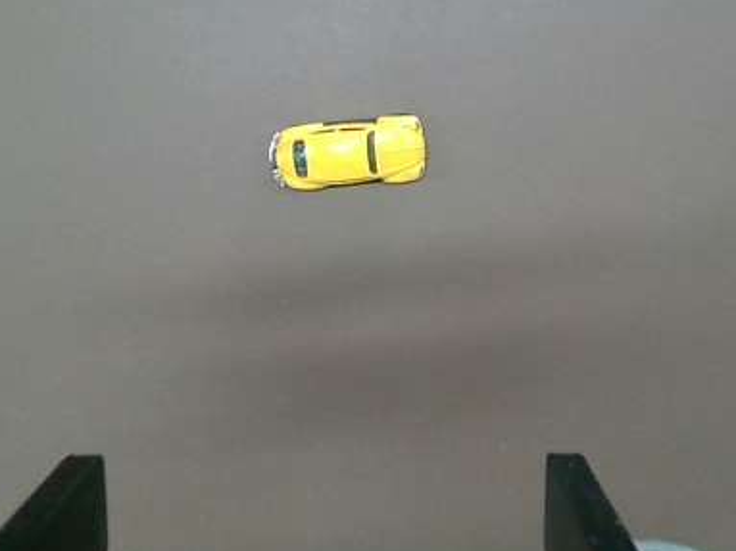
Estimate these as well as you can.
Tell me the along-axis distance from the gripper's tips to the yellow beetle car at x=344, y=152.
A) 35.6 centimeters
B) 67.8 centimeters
A)
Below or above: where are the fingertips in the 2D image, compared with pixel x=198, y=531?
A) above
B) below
A)
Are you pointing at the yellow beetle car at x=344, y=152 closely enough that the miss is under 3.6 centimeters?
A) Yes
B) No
B)
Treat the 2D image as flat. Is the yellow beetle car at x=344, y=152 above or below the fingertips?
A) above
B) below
A)
